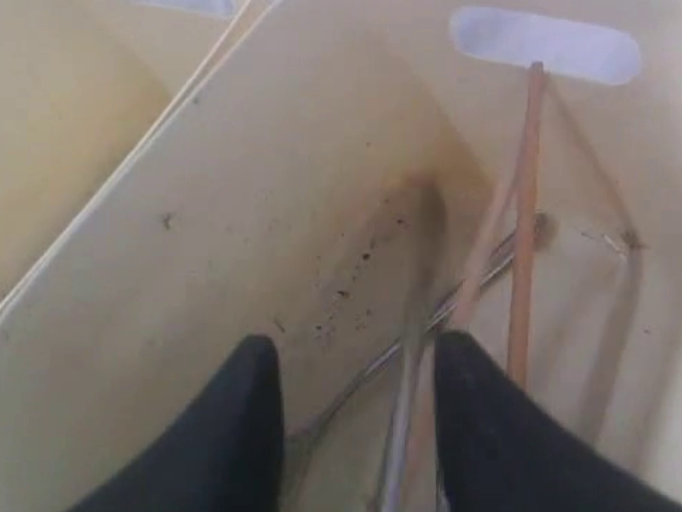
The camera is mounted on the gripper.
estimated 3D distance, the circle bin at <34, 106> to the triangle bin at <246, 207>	0.17 m
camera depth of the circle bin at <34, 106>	0.38 m
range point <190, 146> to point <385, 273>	0.13 m
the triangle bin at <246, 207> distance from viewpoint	0.29 m
